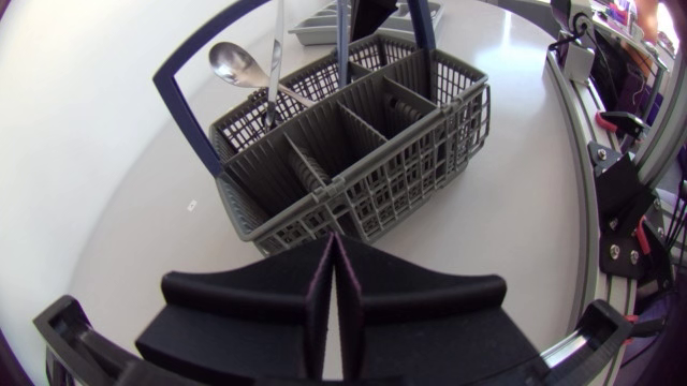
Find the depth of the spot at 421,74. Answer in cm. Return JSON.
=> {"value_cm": 23.8}
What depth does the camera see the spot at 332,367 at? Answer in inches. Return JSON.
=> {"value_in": 6.5}
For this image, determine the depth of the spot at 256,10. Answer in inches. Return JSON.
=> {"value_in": 28.6}
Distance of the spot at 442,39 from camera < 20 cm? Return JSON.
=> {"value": false}
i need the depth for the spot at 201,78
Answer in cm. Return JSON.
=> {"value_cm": 64.4}
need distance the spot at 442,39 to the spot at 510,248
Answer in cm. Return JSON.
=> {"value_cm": 45.7}
